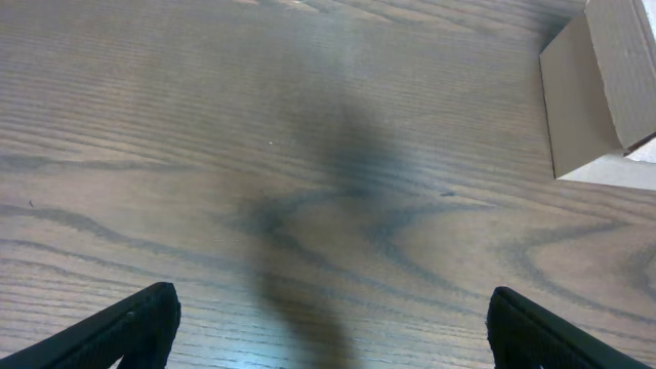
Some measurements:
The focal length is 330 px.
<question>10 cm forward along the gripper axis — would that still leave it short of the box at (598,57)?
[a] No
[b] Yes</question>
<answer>b</answer>
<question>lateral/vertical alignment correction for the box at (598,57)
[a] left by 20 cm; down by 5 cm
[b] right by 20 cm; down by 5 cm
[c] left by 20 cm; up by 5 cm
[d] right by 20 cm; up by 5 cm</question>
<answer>d</answer>
